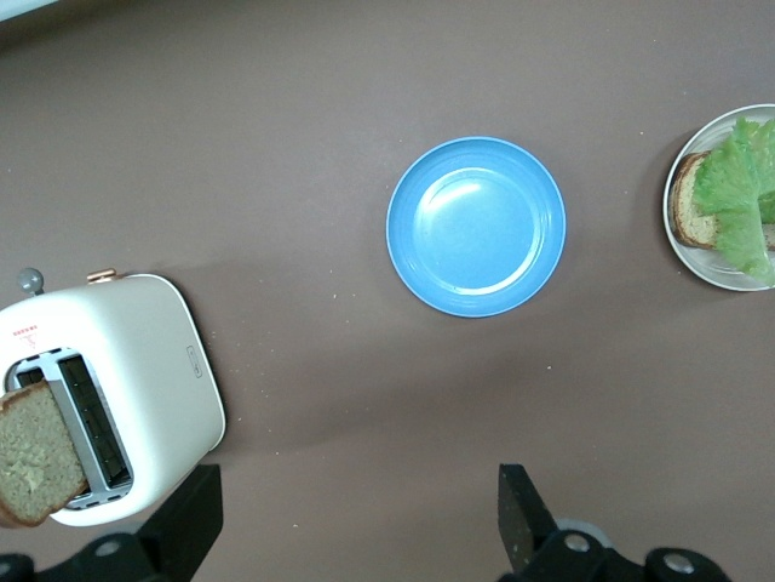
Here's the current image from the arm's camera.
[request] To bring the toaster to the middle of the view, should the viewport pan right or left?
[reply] left
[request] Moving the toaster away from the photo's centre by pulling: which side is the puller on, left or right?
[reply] left
